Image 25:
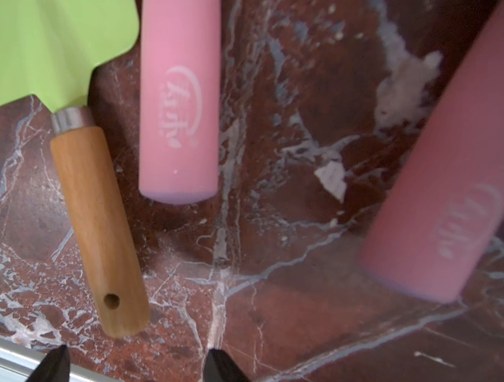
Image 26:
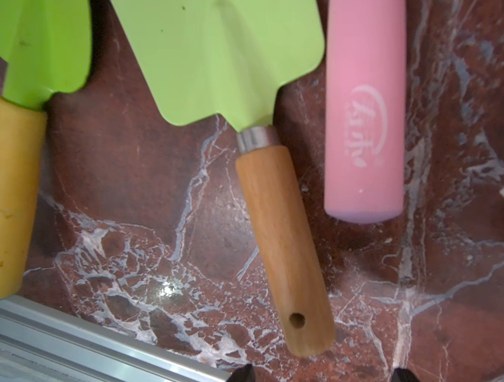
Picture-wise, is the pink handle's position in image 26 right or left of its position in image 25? Right
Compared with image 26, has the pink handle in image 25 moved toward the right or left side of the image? Left
